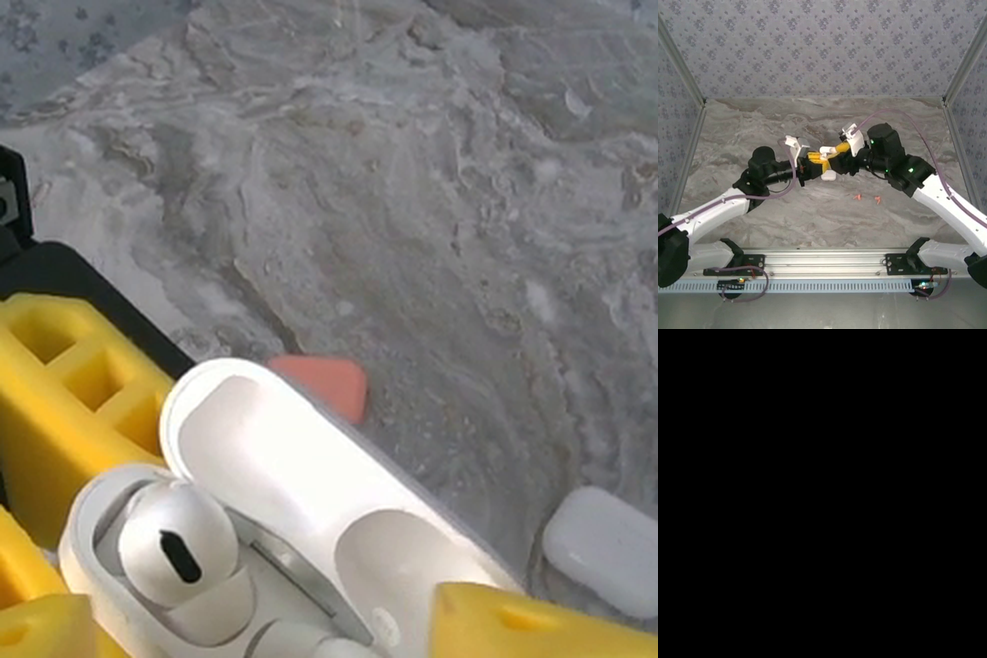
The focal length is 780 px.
Determine the axial distance between the fingertips and the small closed white rounded box at (616, 548). No need to be exact. Answer: 20 centimetres
Which direction, left or right, aligns the end effector with the small closed white rounded box at (616, 548)? Answer: right
